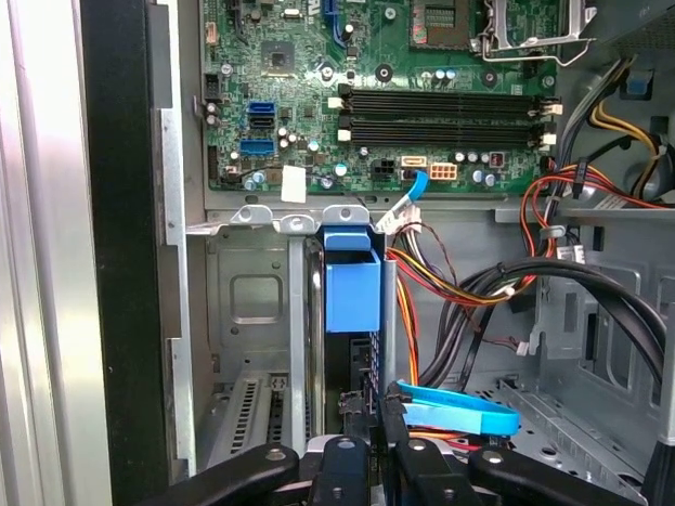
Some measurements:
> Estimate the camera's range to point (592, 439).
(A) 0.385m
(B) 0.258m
(B)
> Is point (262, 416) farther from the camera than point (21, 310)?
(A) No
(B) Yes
(A)
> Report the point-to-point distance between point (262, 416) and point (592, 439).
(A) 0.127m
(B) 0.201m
(B)
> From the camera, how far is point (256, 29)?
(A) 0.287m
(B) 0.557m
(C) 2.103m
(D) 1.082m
(A)
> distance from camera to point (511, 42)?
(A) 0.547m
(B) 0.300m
(B)
